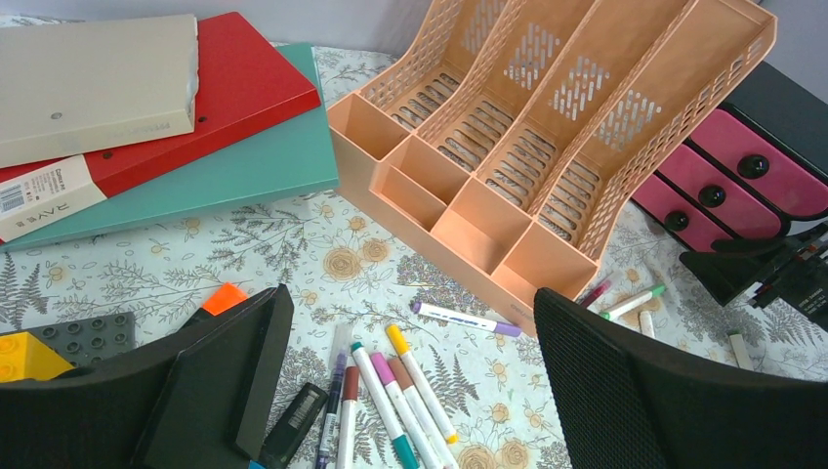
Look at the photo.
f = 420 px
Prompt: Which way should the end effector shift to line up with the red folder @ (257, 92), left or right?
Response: left

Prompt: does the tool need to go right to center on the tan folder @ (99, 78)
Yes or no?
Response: no

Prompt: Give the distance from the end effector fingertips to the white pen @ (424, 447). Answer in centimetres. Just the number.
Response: 27.3

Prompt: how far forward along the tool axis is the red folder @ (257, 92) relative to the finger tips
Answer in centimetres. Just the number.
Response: 30.1

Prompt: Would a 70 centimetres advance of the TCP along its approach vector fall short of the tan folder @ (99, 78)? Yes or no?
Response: no

